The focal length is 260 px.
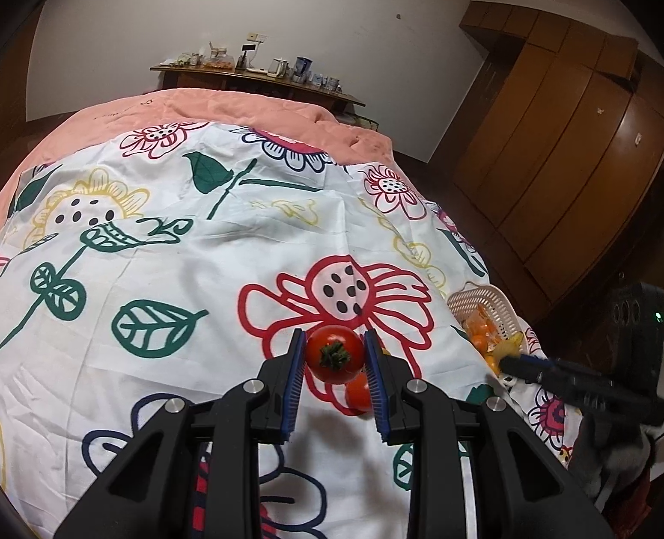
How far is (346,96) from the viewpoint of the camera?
2.296 meters

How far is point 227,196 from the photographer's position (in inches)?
12.35

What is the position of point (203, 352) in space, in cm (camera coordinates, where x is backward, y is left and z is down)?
(-14.3, 7.9, 5.1)

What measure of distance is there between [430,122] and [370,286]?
3501 millimetres

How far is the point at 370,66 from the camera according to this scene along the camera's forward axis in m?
2.227

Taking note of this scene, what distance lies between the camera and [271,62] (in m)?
1.973

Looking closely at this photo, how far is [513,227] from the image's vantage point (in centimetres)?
163.9

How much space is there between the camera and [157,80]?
1.661m

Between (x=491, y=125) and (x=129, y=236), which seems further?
(x=491, y=125)

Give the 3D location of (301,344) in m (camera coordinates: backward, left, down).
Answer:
(-0.110, 0.013, 0.032)

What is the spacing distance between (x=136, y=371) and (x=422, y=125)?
11.920 ft

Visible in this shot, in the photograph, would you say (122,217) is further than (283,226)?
Yes

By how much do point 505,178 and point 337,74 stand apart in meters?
1.972

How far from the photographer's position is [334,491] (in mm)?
118

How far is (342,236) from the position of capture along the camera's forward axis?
30.9 centimetres

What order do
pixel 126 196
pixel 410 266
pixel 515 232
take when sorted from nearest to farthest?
1. pixel 410 266
2. pixel 126 196
3. pixel 515 232

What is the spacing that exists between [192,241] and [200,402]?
6.22 inches

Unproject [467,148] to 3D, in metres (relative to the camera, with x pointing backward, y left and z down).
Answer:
(-2.019, -1.251, -1.120)

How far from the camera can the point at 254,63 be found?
1.949 meters

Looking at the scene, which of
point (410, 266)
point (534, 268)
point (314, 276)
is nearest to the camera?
point (314, 276)

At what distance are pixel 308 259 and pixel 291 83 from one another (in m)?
2.316

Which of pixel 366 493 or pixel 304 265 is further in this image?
pixel 304 265

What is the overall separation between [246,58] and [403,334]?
2.809m
